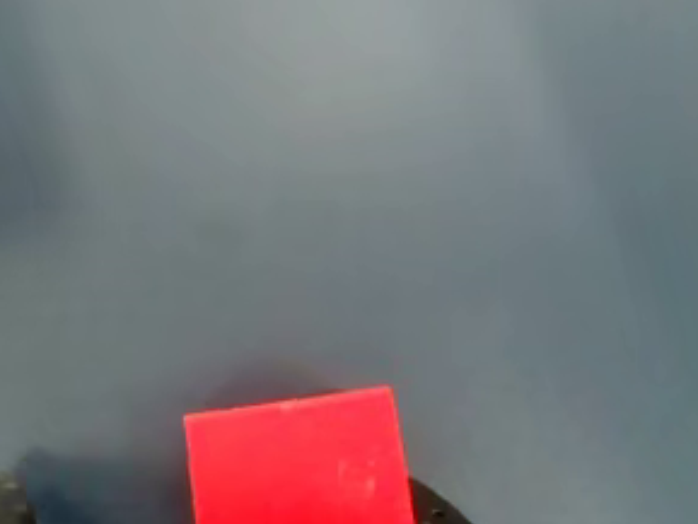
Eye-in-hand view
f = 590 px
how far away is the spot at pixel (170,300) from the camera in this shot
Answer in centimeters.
The depth is 13.6 cm.

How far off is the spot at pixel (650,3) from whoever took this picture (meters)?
Approximately 0.176 m.

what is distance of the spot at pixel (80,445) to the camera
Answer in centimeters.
Its depth is about 12.5 cm.

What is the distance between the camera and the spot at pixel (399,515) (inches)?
Roughly 4.0 in from the viewpoint.

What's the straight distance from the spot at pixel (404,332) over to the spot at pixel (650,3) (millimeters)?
Approximately 114 mm.

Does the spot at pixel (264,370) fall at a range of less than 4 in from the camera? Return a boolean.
false

